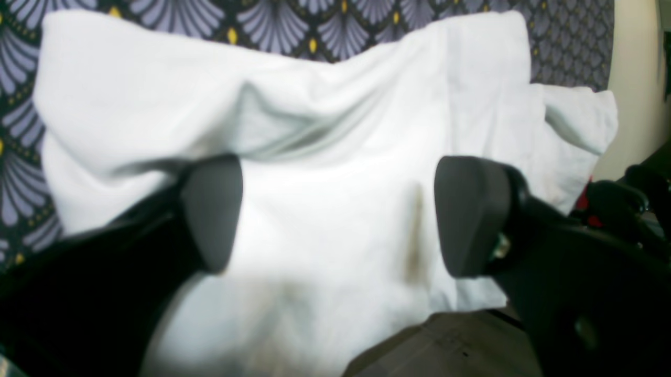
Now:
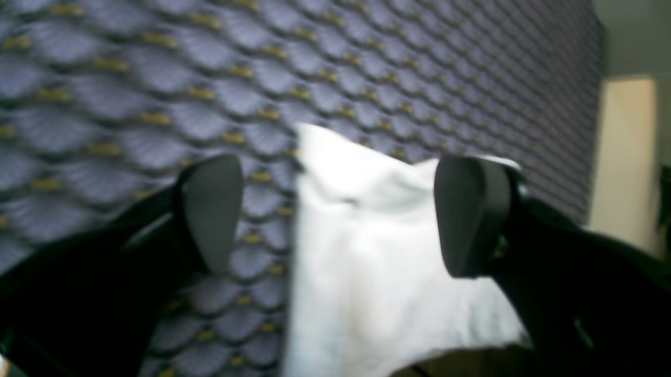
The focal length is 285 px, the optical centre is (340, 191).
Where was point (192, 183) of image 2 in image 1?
on the gripper
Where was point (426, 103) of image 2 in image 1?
out of view
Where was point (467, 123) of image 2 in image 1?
out of view
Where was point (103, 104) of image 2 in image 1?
out of view
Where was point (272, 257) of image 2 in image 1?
hidden
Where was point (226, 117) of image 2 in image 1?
out of view
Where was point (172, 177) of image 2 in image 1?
out of view
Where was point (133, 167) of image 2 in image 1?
out of view
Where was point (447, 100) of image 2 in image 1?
out of view
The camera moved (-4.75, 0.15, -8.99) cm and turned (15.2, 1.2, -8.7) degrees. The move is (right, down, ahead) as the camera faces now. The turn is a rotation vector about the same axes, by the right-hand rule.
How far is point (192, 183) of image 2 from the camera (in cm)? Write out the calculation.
Same point in image 1: it moves with the camera, so can't triangulate
Estimated depth ≈ 7.2 cm
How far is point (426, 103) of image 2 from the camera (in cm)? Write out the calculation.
Same point in image 1: out of view, so can't triangulate
Estimated depth ≈ 26.8 cm
